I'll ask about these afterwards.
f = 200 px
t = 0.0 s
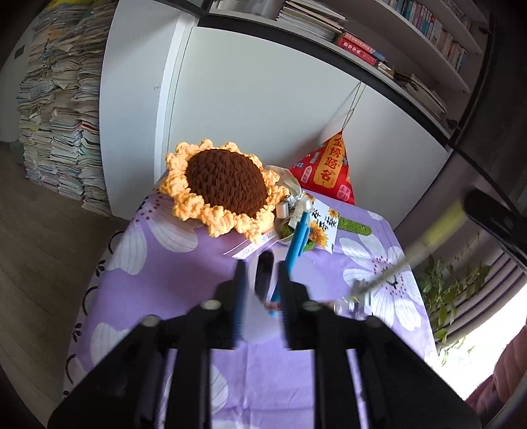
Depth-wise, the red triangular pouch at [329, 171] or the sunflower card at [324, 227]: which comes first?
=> The sunflower card
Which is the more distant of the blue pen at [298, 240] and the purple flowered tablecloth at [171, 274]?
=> The purple flowered tablecloth
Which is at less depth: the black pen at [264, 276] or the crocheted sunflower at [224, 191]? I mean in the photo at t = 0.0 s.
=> The black pen
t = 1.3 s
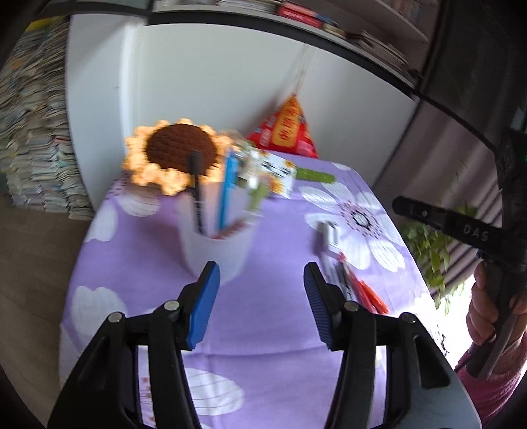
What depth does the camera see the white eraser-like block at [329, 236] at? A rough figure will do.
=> 30 centimetres
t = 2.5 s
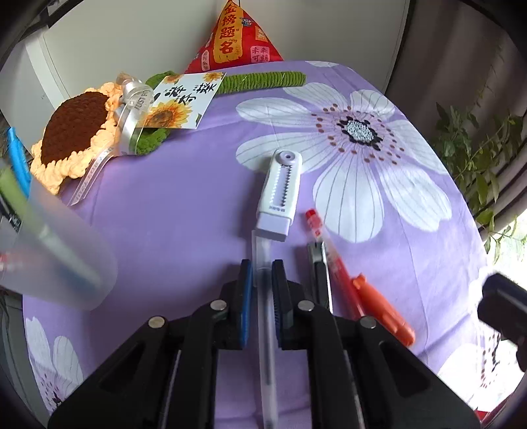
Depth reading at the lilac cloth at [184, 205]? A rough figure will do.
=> 15 centimetres
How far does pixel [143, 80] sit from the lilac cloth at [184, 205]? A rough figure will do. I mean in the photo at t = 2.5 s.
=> 49 centimetres
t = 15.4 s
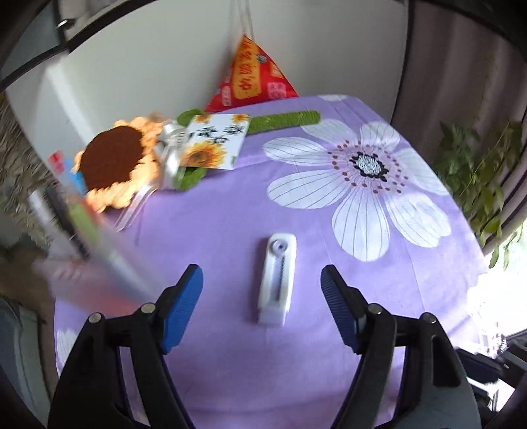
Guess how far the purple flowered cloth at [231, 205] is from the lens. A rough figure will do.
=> 21 centimetres
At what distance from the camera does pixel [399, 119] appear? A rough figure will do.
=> 65 centimetres
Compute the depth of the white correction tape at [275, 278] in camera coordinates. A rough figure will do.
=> 15 centimetres
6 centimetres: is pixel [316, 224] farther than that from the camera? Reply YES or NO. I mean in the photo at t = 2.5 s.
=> YES
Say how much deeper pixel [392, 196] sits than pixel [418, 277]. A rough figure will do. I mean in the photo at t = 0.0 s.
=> 22 centimetres
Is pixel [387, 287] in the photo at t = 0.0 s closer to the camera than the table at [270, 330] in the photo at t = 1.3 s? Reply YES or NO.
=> NO
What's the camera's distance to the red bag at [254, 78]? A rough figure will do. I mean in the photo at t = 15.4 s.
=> 35 centimetres
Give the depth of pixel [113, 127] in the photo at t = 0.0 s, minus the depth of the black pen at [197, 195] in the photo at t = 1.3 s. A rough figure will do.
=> 27 centimetres
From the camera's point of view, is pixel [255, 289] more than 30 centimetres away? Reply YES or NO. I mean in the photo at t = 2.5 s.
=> NO
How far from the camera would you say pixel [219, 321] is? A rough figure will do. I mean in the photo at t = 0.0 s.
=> 8 centimetres
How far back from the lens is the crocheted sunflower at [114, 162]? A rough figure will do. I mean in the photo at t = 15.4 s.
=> 20 centimetres
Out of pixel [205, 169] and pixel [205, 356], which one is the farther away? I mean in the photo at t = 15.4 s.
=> Pixel [205, 169]
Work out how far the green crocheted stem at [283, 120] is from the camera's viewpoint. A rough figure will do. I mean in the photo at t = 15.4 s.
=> 27 centimetres
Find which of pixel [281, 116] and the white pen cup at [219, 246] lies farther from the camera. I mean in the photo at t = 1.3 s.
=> Pixel [281, 116]
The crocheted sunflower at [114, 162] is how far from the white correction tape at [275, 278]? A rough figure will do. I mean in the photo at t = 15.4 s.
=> 24 centimetres
